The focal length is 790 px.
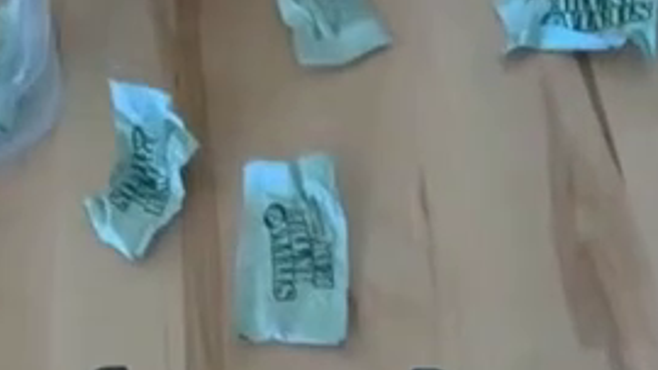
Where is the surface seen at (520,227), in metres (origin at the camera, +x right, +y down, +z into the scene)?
(0.054, 0.013, 0.238)

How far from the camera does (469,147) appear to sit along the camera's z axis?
0.828 feet

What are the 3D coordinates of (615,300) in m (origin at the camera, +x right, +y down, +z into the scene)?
(0.076, 0.032, 0.226)

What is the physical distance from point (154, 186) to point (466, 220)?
0.319 feet

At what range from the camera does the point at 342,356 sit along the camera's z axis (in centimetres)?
22.4

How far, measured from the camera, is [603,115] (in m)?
0.25

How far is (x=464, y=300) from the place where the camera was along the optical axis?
229mm

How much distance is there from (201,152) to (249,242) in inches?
1.53

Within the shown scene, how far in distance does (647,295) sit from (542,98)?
0.07 m

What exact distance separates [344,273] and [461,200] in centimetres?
4.2

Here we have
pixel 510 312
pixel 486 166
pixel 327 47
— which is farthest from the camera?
pixel 327 47

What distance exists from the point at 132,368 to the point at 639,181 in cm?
15.6

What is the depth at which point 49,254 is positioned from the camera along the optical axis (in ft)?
0.81

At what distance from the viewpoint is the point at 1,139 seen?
0.26 m

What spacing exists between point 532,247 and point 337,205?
0.06m

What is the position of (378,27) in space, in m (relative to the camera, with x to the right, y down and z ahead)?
(0.015, -0.052, 0.276)

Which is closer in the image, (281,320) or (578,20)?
(281,320)

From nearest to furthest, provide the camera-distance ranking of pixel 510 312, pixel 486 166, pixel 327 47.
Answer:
pixel 510 312, pixel 486 166, pixel 327 47

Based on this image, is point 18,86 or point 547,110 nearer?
point 18,86

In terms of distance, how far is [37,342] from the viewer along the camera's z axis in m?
0.23

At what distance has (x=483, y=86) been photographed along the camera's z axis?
0.859 ft

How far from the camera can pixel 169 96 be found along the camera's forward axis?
0.27m
